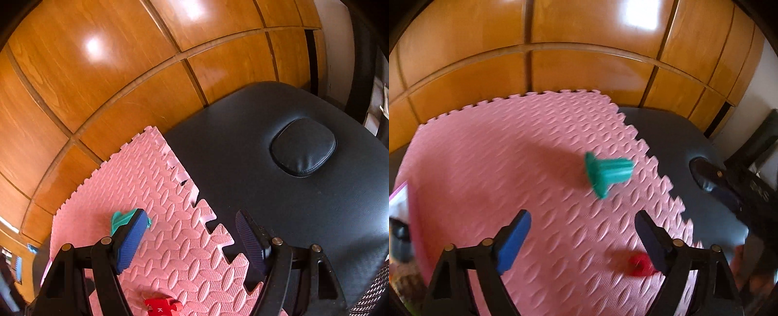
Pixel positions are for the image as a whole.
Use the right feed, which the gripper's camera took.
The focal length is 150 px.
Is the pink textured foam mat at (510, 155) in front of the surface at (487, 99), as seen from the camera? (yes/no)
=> Yes.
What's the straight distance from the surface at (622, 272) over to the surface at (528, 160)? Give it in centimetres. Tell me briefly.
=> Roughly 20.3 cm in a straight line.
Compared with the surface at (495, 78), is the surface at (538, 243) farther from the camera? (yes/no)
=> No.
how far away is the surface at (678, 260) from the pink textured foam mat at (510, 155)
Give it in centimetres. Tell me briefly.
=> Roughly 24.1 cm.
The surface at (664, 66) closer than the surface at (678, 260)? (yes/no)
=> No.
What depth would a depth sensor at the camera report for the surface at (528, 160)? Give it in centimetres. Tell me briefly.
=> 21.8 cm or so.
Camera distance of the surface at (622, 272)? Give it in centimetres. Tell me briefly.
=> Roughly 14.5 cm from the viewpoint.
